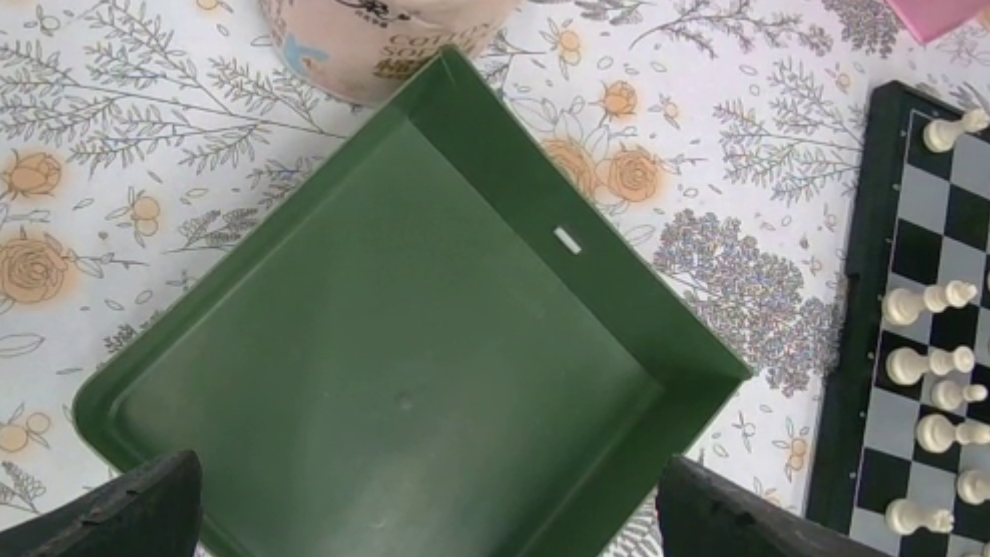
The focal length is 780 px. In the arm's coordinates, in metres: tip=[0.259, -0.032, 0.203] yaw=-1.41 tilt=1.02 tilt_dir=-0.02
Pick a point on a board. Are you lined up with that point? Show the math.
Board: pixel (922, 229)
Going straight down, the gripper lands at: (302, 466)
Error right in the picture ≈ 0.328 m
Error up in the picture ≈ 0.129 m
Picture right, in the arm's axes = (cos(yaw), sin(yaw)) = (cos(-1.41), sin(-1.41)) = (0.160, -0.987)
Picture up, in the arm's axes = (-sin(yaw), cos(yaw)) = (0.987, 0.160)
Move = error right × picture right + error up × picture up = 0.328 × (0.160, -0.987) + 0.129 × (0.987, 0.160) = (0.180, -0.303) m
Target = tip + move = (0.259, -0.032) + (0.180, -0.303) = (0.439, -0.335) m
Length of the move = √(0.180² + (-0.303)²) = 0.352 m
Lined up (within 0.02 m)? 0.352 ≥ 0.02, so no
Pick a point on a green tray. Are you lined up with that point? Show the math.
Green tray: pixel (427, 401)
Going straight down, the gripper lands at: (302, 466)
Error right in the picture ≈ 0.054 m
Error up in the picture ≈ 0.030 m
Picture right, in the arm's axes = (cos(yaw), sin(yaw)) = (cos(-1.41), sin(-1.41)) = (0.160, -0.987)
Picture up, in the arm's axes = (-sin(yaw), cos(yaw)) = (0.987, 0.160)
Move = error right × picture right + error up × picture up = 0.054 × (0.160, -0.987) + 0.030 × (0.987, 0.160) = (0.038, -0.048) m
Target = tip + move = (0.259, -0.032) + (0.038, -0.048) = (0.297, -0.080) m
Length of the move = √(0.038² + (-0.048)²) = 0.061 m
Lined up (within 0.02 m)? 0.061 ≥ 0.02, so no
